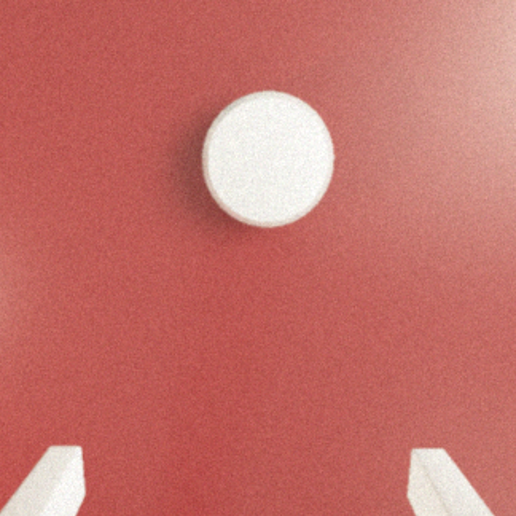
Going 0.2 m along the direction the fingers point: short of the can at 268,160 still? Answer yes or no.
Yes

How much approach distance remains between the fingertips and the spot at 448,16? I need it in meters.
0.278 m

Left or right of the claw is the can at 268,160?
Right

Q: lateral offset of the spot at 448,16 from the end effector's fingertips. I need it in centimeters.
Right by 13.1 cm

